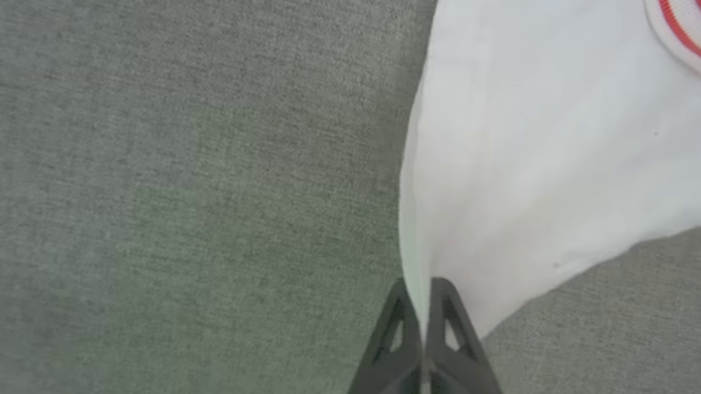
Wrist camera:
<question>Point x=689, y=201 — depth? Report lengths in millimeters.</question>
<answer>127 mm</answer>
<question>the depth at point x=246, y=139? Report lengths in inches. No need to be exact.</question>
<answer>5 in</answer>
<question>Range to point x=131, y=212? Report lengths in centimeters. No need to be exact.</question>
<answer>14 cm</answer>
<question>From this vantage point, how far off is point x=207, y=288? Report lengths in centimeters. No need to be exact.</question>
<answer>14 cm</answer>
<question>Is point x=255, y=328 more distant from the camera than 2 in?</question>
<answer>yes</answer>
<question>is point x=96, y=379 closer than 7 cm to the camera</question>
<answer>no</answer>
